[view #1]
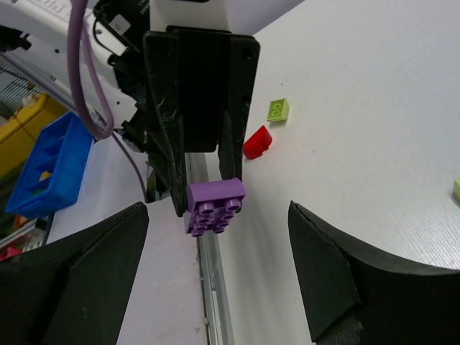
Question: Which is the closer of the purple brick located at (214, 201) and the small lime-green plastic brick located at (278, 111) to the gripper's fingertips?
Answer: The purple brick.

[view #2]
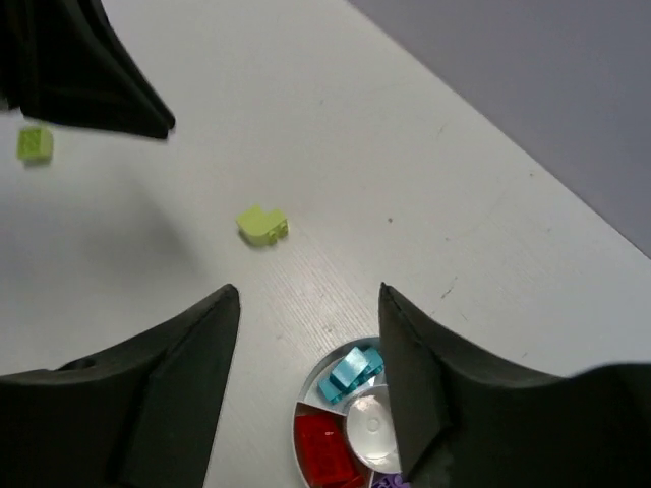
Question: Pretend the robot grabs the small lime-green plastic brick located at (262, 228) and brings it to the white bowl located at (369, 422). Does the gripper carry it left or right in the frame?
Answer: Right.

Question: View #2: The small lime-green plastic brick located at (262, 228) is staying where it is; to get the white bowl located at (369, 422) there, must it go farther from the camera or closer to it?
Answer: Farther.

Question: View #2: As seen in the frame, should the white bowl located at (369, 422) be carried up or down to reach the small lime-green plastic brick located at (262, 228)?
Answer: Up.

